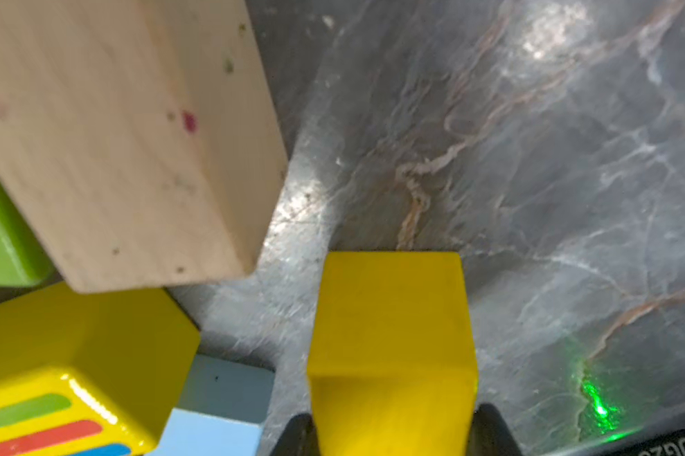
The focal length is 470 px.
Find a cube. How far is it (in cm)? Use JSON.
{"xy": [392, 329], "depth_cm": 9.0}
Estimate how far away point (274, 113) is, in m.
0.085
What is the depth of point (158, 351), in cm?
10.6
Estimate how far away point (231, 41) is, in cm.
6.9
